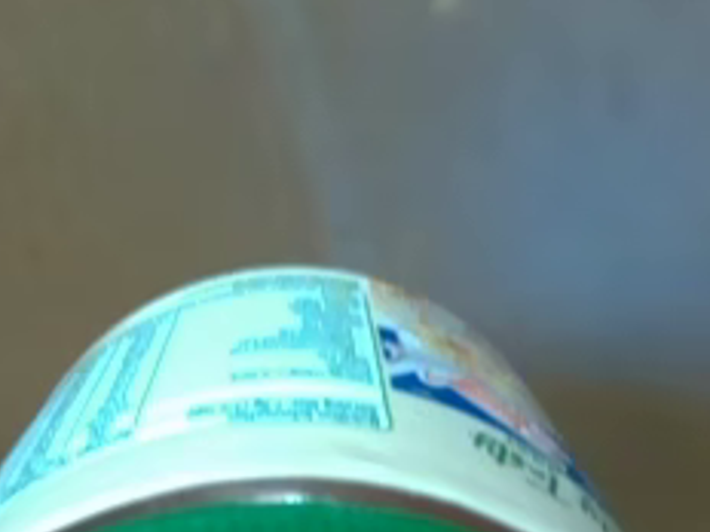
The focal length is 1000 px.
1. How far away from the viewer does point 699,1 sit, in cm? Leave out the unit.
17.4
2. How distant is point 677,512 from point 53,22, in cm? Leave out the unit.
20.0
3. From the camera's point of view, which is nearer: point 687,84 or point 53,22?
point 687,84
